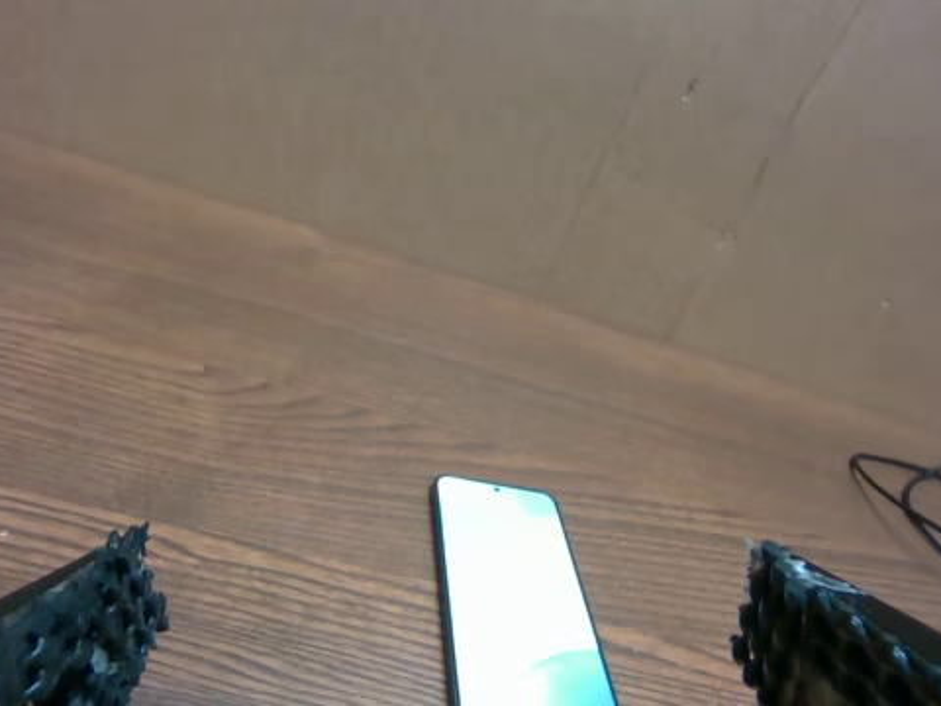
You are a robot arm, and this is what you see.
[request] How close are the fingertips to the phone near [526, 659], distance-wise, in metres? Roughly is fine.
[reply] 0.21 metres
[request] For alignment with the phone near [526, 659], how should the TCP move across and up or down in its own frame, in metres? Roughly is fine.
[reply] 0.03 metres right and 0.17 metres down
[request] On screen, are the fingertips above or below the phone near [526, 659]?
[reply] above
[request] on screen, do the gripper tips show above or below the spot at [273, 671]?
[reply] above
